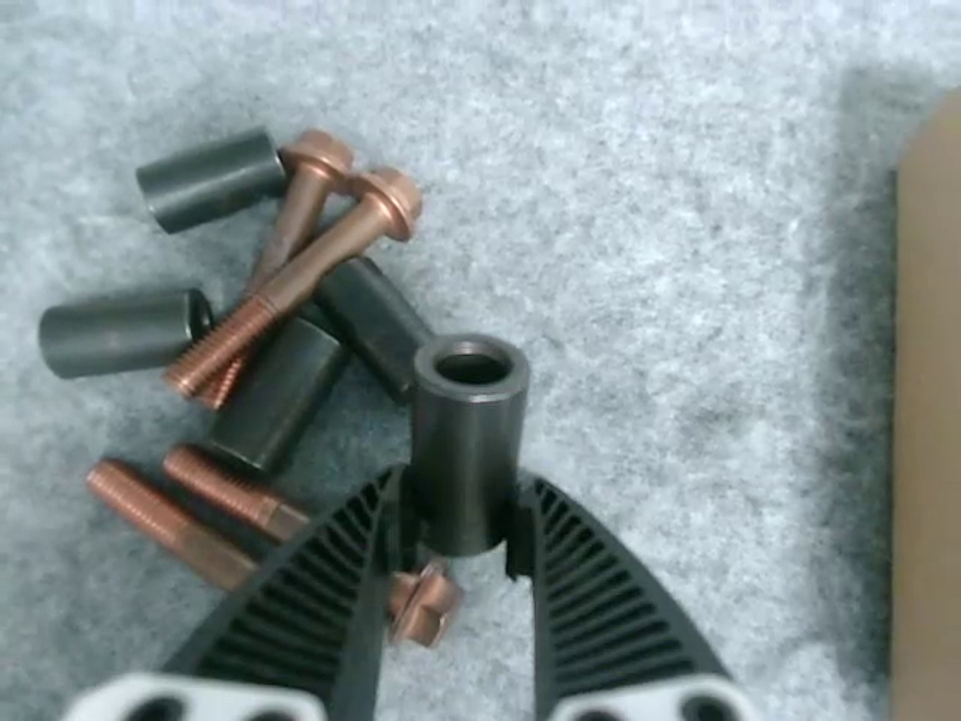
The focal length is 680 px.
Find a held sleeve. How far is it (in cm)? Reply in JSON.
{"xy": [467, 436], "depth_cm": 10.7}
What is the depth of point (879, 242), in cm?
18.3
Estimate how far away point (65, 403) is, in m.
0.160
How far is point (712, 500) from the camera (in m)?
0.159
